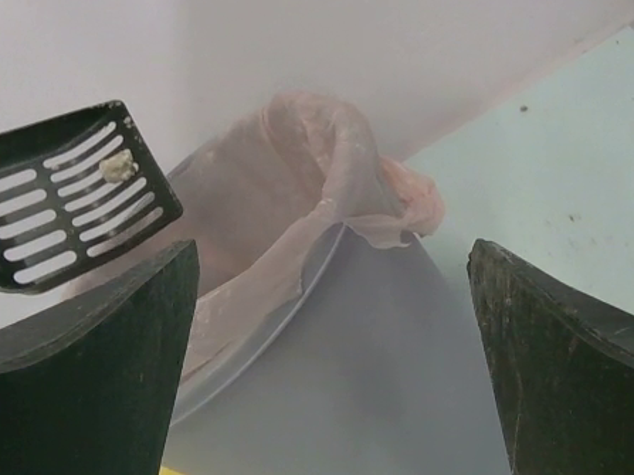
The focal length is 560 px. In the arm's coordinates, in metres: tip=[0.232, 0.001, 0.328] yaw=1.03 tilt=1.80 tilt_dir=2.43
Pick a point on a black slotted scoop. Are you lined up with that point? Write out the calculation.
Black slotted scoop: at (54, 196)
Where the gripper would land if it went straight down: below the image
Error right in the image ≈ -0.199 m
Error up in the image ≈ 0.168 m
Image right, in the arm's axes = (cos(yaw), sin(yaw)) = (cos(1.03), sin(1.03)) = (0.515, 0.857)
Image up, in the arm's axes = (-sin(yaw), cos(yaw)) = (-0.857, 0.515)
Move = error right × image right + error up × image up = -0.199 × (0.515, 0.857) + 0.168 × (-0.857, 0.515) = (-0.246, -0.084) m
New position = tip + move = (0.232, 0.001) + (-0.246, -0.084) = (-0.014, -0.083) m
Distance to move = √((-0.246)² + (-0.084)²) = 0.260 m
Lined up (within 0.02 m)? 0.260 ≥ 0.02, so no
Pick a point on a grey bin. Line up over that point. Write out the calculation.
Grey bin: at (351, 416)
Where the gripper would land if it went straight down: below the image
Error right in the image ≈ -0.090 m
Error up in the image ≈ 0.059 m
Image right, in the arm's axes = (cos(yaw), sin(yaw)) = (cos(1.03), sin(1.03)) = (0.515, 0.857)
Image up, in the arm's axes = (-sin(yaw), cos(yaw)) = (-0.857, 0.515)
Move = error right × image right + error up × image up = -0.090 × (0.515, 0.857) + 0.059 × (-0.857, 0.515) = (-0.097, -0.047) m
New position = tip + move = (0.232, 0.001) + (-0.097, -0.047) = (0.135, -0.046) m
Distance to move = √((-0.097)² + (-0.047)²) = 0.108 m
Lined up before the move (within 0.02 m)? 0.108 ≥ 0.02, so no
